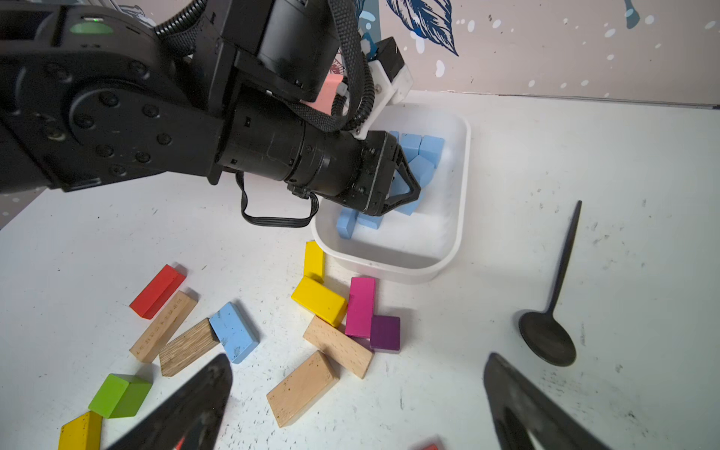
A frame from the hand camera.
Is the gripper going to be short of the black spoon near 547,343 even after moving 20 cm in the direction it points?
No

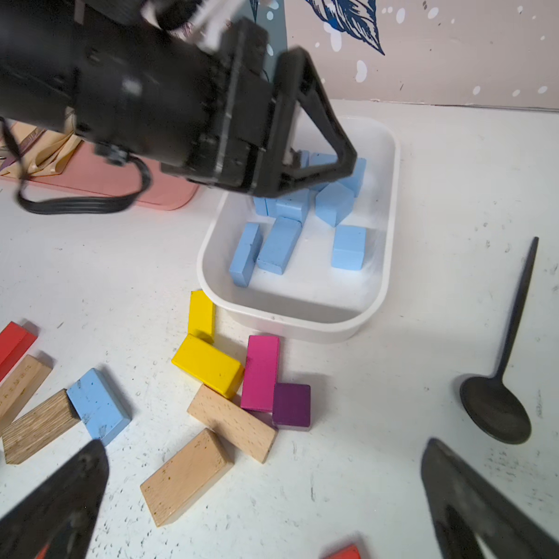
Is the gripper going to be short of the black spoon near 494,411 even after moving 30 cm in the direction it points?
No

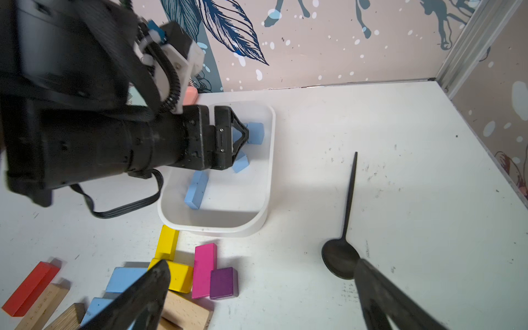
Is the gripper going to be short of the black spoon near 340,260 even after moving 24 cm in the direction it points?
No

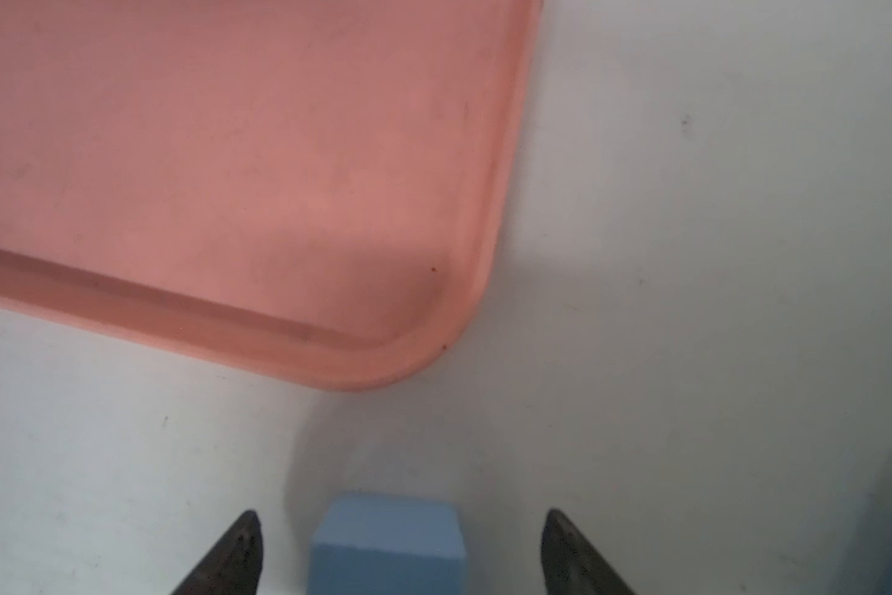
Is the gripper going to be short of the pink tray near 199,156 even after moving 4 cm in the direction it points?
Yes

